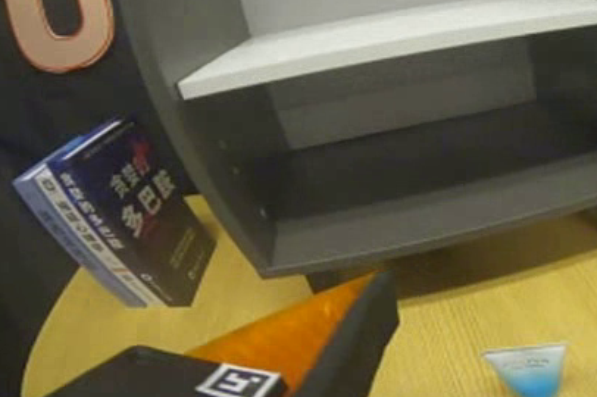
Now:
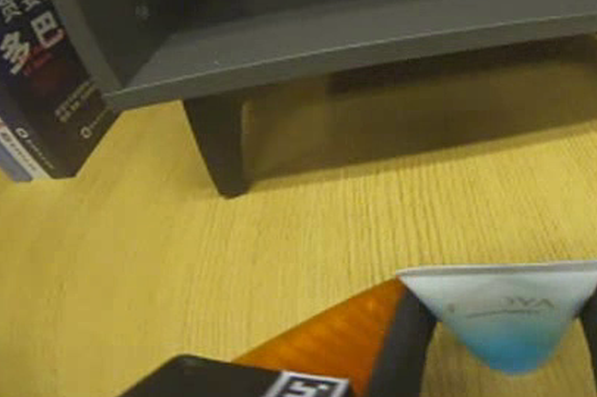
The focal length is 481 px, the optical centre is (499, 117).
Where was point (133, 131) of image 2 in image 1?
[231, 271]
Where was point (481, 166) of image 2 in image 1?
[503, 299]
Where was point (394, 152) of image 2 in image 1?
[441, 293]
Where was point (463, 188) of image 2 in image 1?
[494, 315]
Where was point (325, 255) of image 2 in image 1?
[410, 365]
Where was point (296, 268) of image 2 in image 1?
[391, 375]
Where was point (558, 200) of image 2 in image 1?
[557, 317]
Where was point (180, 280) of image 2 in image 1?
hidden
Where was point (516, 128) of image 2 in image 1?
[523, 269]
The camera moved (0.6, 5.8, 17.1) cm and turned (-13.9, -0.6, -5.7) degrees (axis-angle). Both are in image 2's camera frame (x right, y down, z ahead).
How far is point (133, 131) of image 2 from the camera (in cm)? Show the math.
In image 1: (231, 271)
Lens distortion: too large to triangulate
Depth ≈ 39.5 cm
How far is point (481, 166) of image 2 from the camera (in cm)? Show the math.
In image 1: (503, 299)
Lens distortion: too large to triangulate
Depth ≈ 33.9 cm
